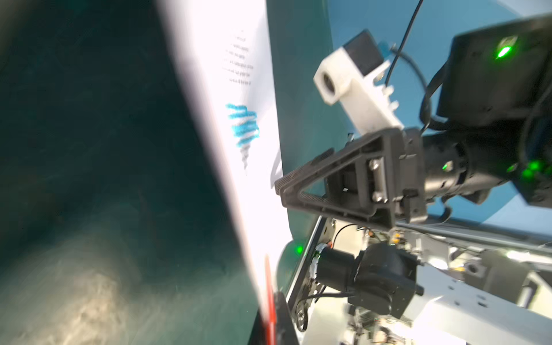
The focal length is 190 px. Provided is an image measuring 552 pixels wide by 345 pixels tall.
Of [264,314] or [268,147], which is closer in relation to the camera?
[264,314]

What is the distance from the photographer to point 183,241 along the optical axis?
0.144 metres

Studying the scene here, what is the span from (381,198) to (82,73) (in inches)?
6.89

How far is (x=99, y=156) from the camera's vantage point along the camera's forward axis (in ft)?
0.327

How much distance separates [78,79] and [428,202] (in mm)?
242

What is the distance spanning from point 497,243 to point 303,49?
0.617 m

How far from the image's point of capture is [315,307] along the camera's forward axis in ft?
1.291

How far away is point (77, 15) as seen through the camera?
8.9cm

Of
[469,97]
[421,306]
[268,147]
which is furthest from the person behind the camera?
[421,306]

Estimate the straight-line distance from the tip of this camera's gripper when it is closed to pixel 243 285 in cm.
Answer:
12.1

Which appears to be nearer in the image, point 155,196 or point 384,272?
point 155,196

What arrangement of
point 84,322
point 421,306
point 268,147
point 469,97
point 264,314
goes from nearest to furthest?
point 264,314, point 84,322, point 469,97, point 268,147, point 421,306

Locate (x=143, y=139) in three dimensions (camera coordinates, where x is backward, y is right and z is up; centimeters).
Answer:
(-11.5, -7.7, 2.7)

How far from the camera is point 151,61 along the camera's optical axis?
11.3cm

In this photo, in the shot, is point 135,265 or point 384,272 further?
point 384,272

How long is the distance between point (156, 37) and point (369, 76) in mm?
149

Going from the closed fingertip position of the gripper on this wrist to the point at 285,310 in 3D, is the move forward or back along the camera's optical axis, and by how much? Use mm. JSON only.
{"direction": "back", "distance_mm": 17}

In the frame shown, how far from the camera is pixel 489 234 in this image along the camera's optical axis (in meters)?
0.462

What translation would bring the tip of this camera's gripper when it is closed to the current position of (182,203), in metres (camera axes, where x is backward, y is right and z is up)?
(-0.044, -0.064, 0.040)

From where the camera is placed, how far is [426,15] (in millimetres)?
278

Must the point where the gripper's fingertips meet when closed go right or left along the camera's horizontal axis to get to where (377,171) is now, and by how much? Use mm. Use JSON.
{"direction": "right", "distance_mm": 68}

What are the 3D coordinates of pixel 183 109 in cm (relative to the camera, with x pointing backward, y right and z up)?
(-13.2, -6.1, 5.0)

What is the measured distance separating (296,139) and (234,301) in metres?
0.191

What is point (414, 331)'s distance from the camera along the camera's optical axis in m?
0.258

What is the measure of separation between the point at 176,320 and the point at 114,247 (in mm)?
74

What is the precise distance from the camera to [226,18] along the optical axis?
0.491ft

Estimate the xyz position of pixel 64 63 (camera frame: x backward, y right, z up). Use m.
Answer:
(-0.087, -0.093, 0.053)
